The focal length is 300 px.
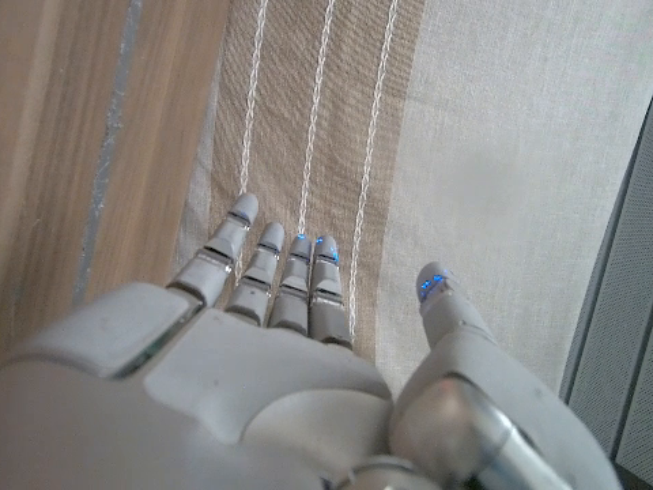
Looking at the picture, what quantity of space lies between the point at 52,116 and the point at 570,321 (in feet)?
2.771

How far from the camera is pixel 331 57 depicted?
51.2 cm

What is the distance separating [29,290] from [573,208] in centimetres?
80.9

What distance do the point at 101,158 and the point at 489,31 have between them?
2.056 ft

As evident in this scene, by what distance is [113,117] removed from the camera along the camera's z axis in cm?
23.5

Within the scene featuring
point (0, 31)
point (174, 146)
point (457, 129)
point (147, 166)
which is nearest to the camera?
point (0, 31)

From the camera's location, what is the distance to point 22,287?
177 mm

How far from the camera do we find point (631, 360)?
1.084 m

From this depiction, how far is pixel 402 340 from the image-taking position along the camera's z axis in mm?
590

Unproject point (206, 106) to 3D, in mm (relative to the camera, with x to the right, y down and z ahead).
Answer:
(-185, -195, 468)

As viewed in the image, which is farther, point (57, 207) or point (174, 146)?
point (174, 146)

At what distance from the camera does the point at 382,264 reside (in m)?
0.566

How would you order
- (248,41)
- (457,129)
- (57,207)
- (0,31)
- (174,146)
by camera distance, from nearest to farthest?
(0,31), (57,207), (174,146), (248,41), (457,129)

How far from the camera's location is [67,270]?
216 mm

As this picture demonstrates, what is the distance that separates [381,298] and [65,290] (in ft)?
1.528

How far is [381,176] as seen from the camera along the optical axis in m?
0.547

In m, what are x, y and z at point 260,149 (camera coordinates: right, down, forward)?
(-0.110, -0.146, 0.506)

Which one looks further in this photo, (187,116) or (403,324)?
(403,324)

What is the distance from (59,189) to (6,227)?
42mm

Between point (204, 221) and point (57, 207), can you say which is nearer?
point (57, 207)

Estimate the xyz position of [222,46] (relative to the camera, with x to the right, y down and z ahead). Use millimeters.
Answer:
(-163, -284, 479)

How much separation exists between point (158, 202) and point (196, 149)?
0.138 meters

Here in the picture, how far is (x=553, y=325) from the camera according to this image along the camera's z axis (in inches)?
25.25
